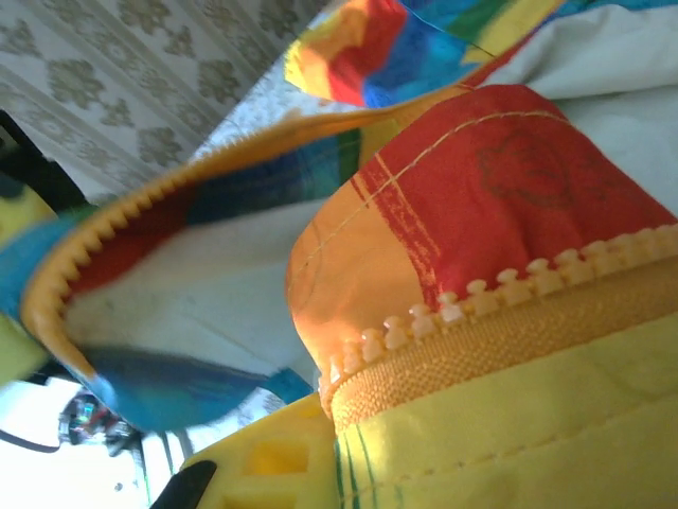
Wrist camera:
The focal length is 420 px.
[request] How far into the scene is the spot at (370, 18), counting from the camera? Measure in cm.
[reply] 48.5
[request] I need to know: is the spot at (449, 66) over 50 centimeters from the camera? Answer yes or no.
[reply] No
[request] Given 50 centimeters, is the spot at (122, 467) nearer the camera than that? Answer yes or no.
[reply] Yes
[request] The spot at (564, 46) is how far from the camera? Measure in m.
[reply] 0.274
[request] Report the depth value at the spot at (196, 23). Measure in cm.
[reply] 59.9
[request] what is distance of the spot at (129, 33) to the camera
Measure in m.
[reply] 0.567
